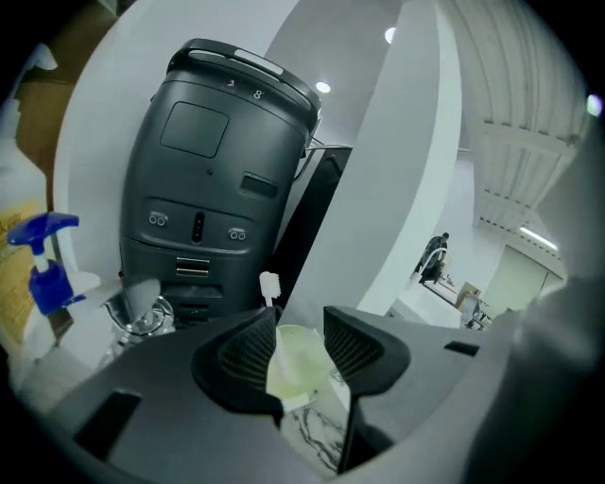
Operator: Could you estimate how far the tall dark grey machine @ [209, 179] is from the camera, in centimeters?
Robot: 32.4 centimeters
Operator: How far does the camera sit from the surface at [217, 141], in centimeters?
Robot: 29.5 centimeters
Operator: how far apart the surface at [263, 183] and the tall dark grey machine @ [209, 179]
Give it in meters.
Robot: 0.156 meters
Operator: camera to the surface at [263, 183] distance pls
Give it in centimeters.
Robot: 41.1 centimeters
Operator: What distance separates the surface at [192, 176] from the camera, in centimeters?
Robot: 29.9 centimeters
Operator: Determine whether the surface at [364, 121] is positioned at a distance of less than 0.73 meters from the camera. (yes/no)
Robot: yes
